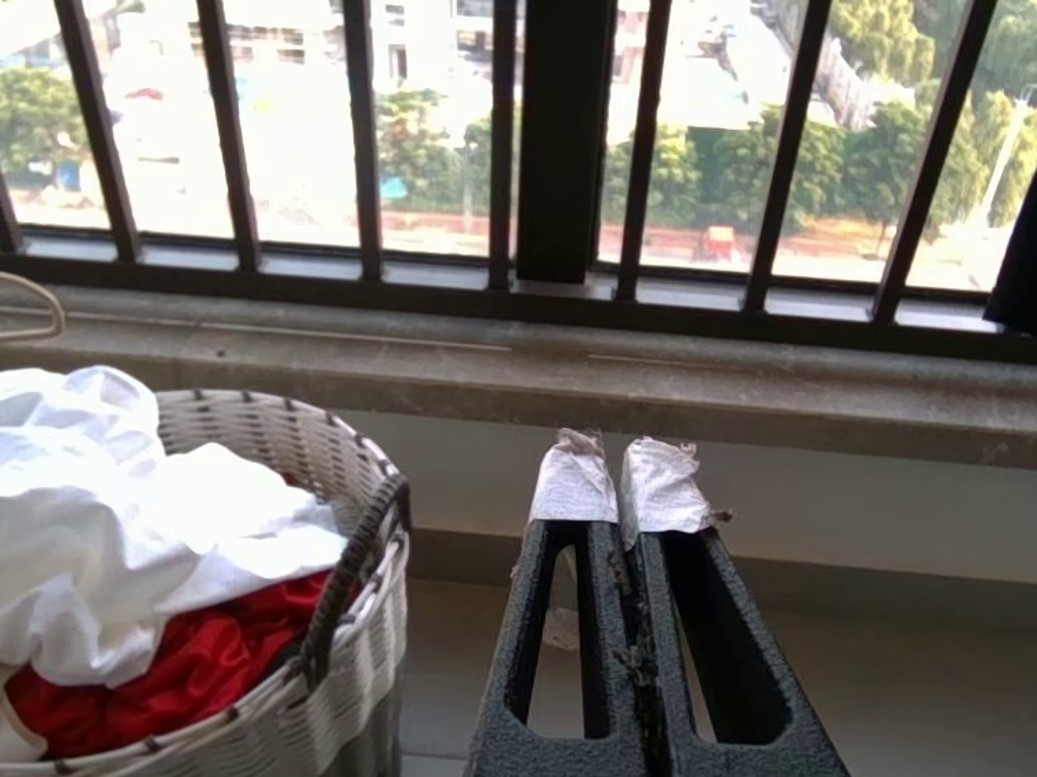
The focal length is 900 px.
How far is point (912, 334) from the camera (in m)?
0.884
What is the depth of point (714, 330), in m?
0.903
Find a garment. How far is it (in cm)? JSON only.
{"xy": [231, 639], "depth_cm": 52.2}
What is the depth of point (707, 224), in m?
0.906
